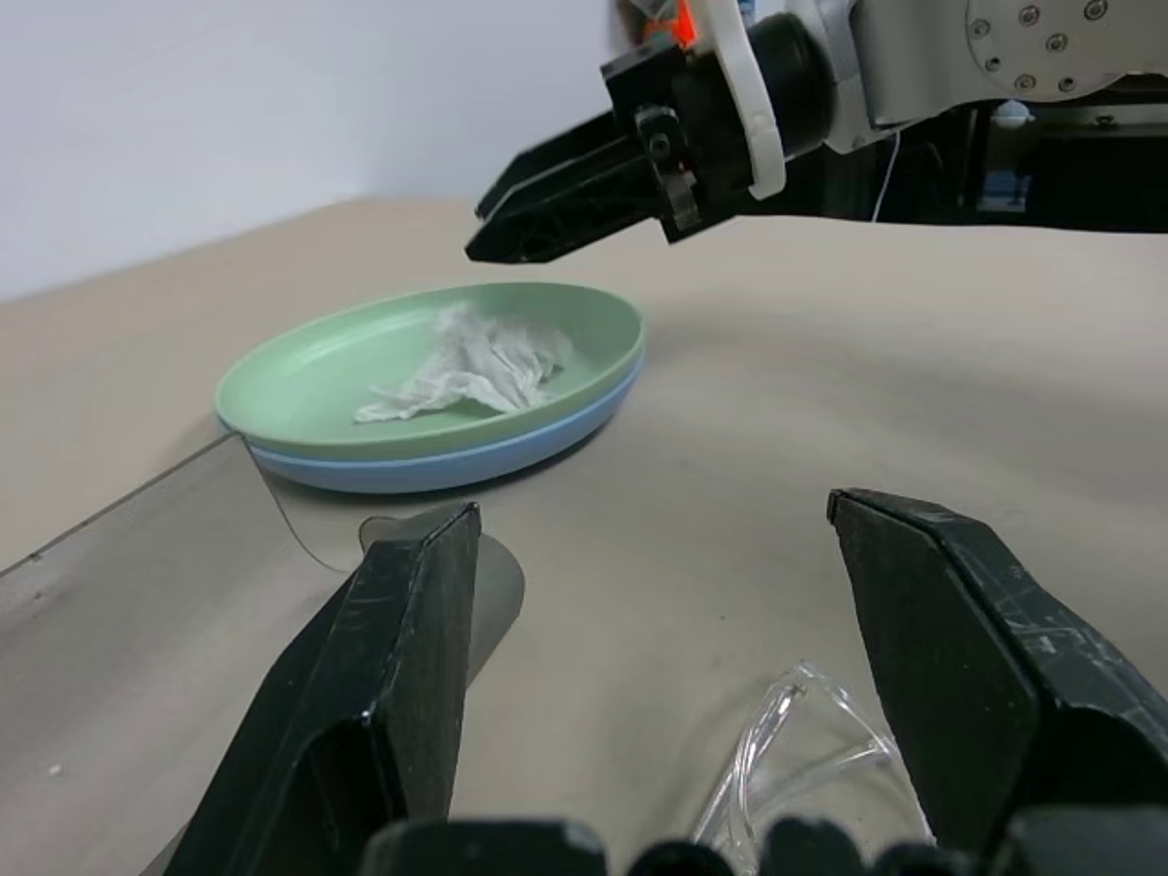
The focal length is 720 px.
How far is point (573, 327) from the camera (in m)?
0.375
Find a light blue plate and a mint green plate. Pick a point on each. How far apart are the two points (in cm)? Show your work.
Light blue plate: pixel (493, 460), depth ≈ 27.2 cm
Mint green plate: pixel (294, 393), depth ≈ 34.9 cm
Offset in the image plane ≈ 11.2 cm
Depth offset = 34.9 - 27.2 = 7.7 cm
Total distance = √(offset in the image plane² + depth offset²) = √(11.2² + 7.7²) = 13.6 cm
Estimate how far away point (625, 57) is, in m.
0.244
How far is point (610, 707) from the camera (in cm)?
18.6
